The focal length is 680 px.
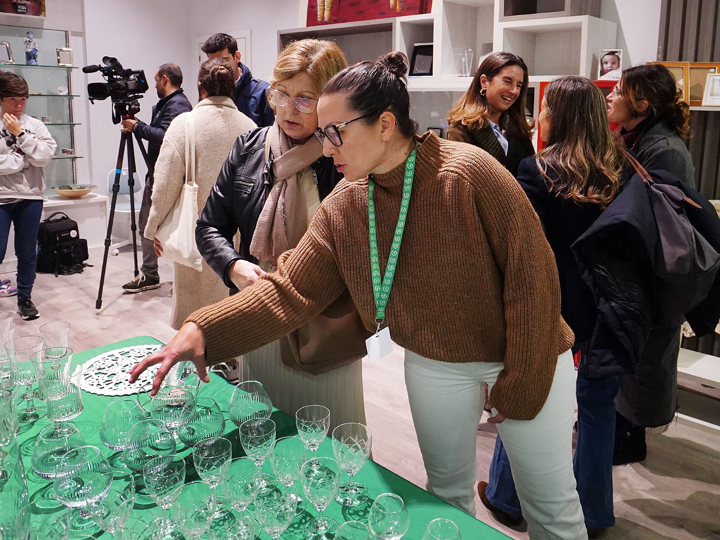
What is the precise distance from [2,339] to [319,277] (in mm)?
856

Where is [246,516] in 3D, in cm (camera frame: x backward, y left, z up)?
(-118, 19, -42)

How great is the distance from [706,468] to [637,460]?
0.29m

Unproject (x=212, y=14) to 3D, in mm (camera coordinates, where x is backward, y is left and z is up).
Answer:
(-7435, 1586, 2764)

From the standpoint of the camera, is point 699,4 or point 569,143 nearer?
point 569,143

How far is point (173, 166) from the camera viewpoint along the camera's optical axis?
289cm

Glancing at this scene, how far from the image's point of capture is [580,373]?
7.26 feet

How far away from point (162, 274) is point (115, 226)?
1569 millimetres

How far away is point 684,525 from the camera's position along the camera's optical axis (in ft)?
8.13

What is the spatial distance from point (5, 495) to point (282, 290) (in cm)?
70

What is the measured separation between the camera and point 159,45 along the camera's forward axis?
297 inches

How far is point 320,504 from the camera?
123 centimetres

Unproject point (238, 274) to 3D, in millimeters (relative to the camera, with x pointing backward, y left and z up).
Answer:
(-1961, 345, -13)

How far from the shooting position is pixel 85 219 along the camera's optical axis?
6.58m

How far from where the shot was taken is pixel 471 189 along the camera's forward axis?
144 cm

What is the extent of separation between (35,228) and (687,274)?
14.6ft

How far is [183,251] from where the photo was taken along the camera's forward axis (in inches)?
112

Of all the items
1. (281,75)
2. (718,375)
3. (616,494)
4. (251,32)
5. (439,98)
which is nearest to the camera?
(281,75)

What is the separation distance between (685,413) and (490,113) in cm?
183

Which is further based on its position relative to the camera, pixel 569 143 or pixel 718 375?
pixel 718 375

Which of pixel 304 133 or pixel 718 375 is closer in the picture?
pixel 304 133

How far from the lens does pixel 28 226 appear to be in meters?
4.91

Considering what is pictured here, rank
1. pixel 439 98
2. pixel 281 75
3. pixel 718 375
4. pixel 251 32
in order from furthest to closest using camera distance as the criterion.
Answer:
1. pixel 251 32
2. pixel 439 98
3. pixel 718 375
4. pixel 281 75
